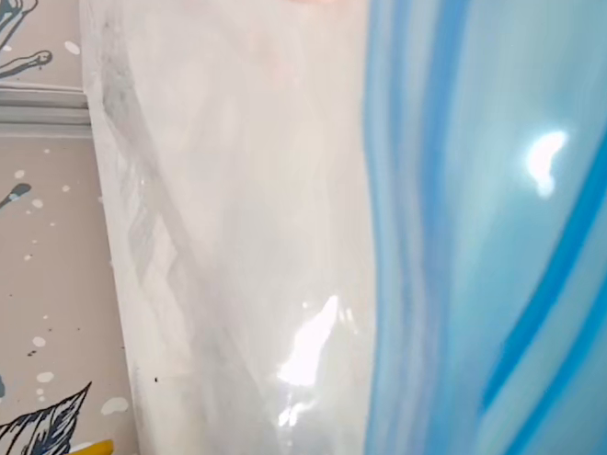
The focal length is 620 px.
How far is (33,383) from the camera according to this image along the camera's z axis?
702 mm

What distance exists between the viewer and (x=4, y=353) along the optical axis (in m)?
0.708

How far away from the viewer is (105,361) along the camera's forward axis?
2.398 ft

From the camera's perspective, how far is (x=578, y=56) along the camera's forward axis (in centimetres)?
6.4

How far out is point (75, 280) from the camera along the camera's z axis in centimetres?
76.3

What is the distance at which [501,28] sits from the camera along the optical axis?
72mm

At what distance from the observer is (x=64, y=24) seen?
0.744 metres
